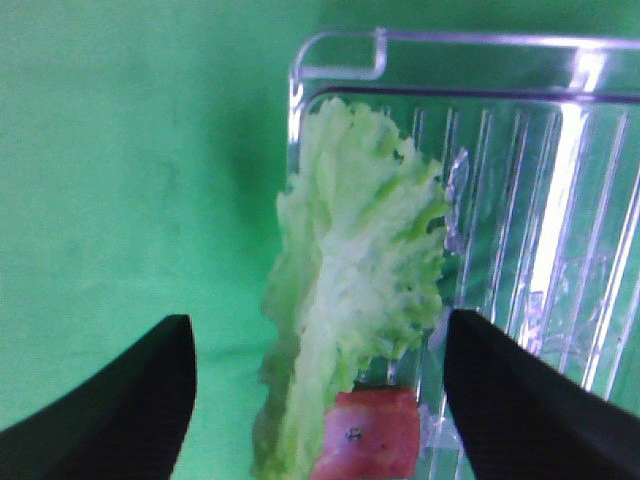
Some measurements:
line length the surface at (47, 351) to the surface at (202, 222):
3.3 inches.
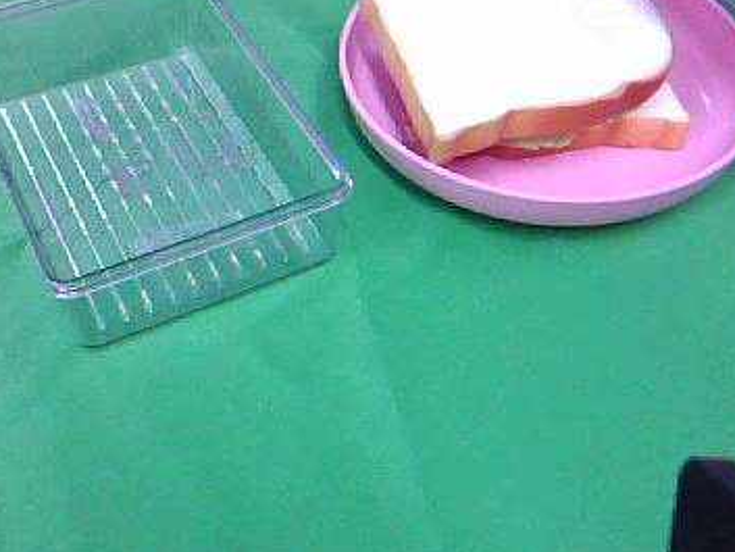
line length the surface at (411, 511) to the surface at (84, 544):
4.8 inches.
